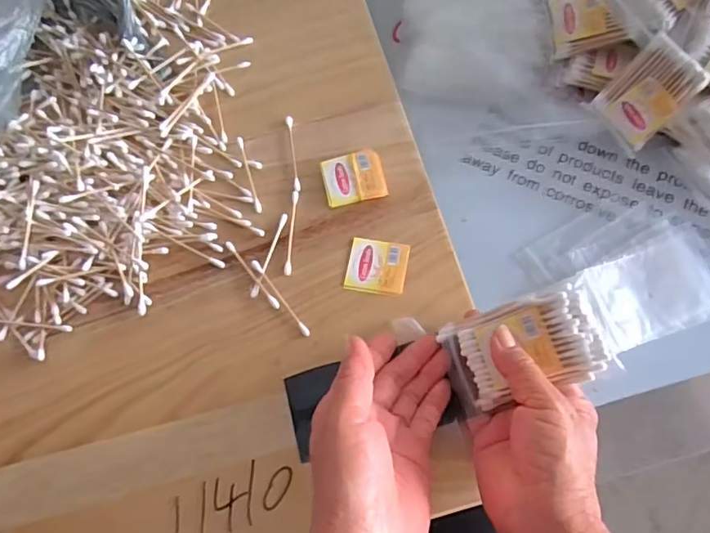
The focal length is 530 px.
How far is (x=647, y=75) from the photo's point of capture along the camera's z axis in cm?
42.9

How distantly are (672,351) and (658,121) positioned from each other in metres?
0.187

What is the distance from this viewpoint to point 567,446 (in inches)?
10.63

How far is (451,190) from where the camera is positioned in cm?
47.8

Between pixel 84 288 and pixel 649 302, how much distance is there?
441mm

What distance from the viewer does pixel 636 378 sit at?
15.43 inches

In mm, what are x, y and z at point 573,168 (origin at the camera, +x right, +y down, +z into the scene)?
(195, -87, 468)

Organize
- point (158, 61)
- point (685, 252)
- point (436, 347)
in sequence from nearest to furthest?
point (436, 347) → point (685, 252) → point (158, 61)

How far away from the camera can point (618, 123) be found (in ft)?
1.469

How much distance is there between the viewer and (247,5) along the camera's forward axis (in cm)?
51.3

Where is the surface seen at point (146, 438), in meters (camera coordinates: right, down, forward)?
(-0.144, 0.119, 0.375)

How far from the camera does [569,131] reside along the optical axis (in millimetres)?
470

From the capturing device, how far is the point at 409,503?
0.893 feet

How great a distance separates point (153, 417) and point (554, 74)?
1.444 feet

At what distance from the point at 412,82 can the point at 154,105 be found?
0.230 m

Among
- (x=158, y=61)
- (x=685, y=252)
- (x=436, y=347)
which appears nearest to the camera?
(x=436, y=347)

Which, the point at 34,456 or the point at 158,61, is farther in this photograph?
the point at 158,61

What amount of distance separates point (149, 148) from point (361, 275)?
0.698ft

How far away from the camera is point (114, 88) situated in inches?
18.55

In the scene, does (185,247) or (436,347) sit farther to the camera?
(185,247)

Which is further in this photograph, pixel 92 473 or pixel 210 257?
pixel 210 257

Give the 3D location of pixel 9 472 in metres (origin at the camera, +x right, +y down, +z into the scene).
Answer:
(-0.236, 0.141, 0.375)

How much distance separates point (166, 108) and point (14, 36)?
0.386 ft
